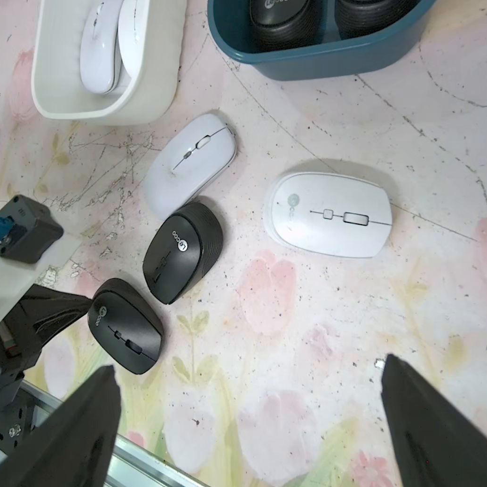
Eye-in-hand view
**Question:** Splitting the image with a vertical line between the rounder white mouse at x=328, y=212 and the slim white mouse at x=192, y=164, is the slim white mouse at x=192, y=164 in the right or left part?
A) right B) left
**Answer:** B) left

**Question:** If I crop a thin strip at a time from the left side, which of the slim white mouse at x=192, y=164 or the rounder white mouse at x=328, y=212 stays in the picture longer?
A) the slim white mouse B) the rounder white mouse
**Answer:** B) the rounder white mouse

